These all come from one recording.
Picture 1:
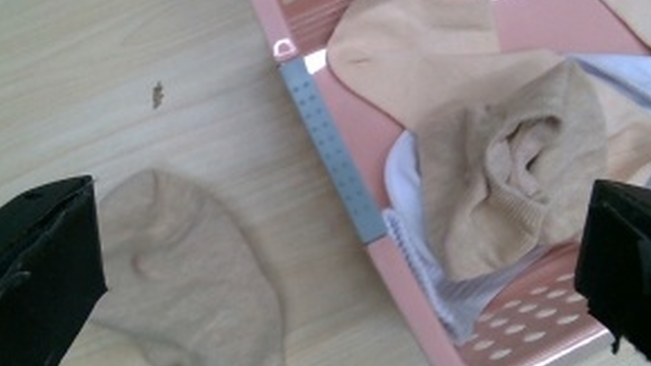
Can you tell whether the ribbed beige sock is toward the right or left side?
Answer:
right
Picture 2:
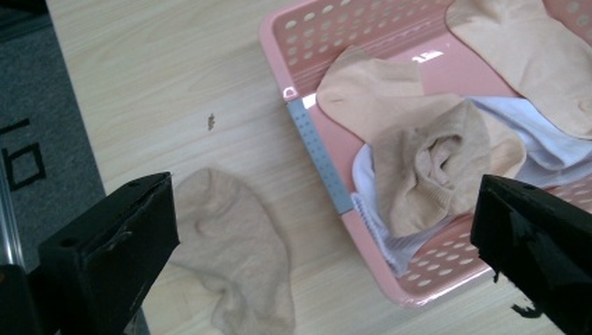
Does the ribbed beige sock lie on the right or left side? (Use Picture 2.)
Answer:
right
